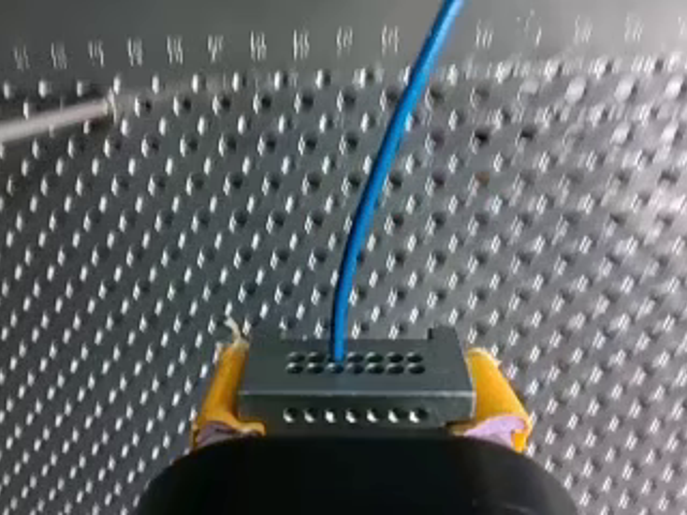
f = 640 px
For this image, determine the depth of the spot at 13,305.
15 inches.
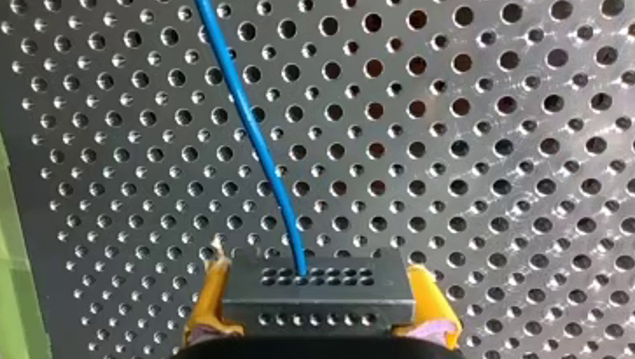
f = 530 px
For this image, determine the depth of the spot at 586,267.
11 inches.
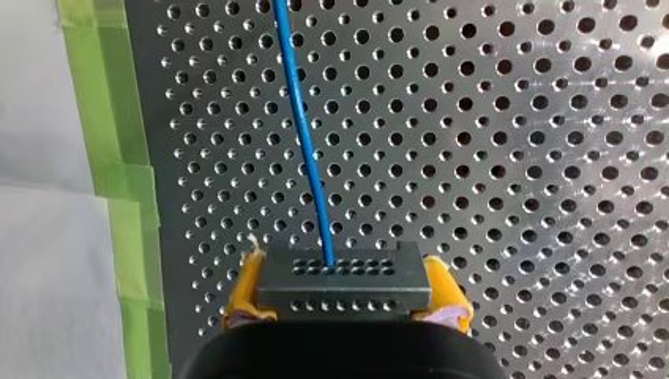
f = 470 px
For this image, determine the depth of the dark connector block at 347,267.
5 inches.
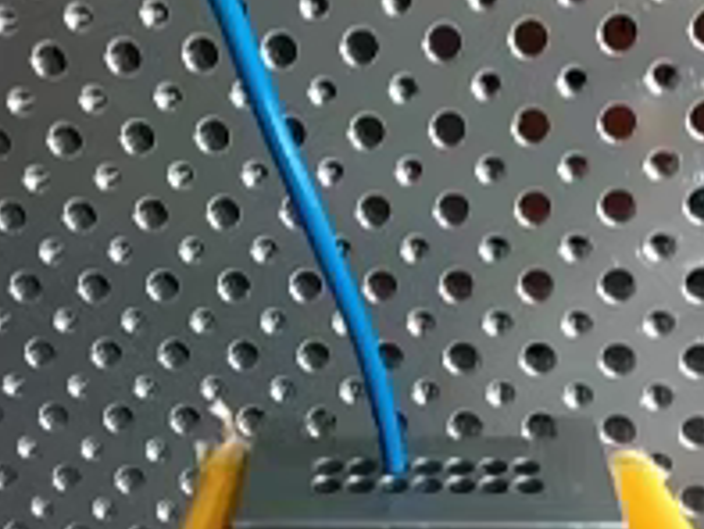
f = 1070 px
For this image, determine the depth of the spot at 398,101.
10 inches.
